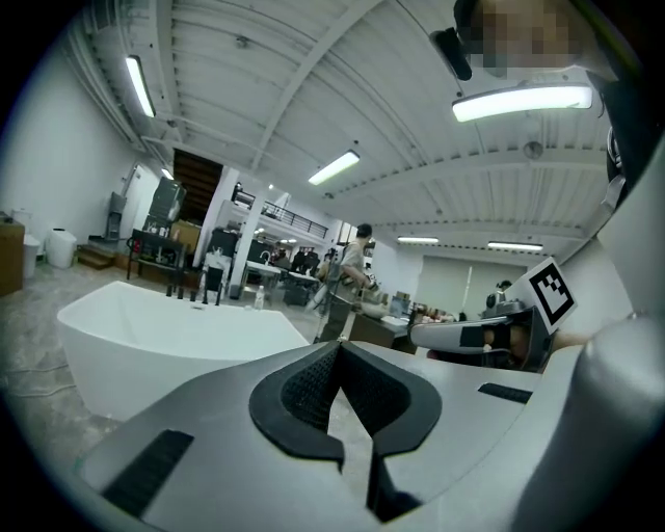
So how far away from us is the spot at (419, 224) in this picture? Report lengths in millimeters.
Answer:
Approx. 3829 mm
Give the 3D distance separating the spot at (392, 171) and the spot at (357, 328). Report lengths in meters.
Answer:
Approx. 2.381 m
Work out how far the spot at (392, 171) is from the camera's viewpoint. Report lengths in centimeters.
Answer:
Approx. 225.5 cm
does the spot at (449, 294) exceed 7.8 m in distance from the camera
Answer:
No
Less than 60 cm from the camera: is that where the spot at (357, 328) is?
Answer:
No
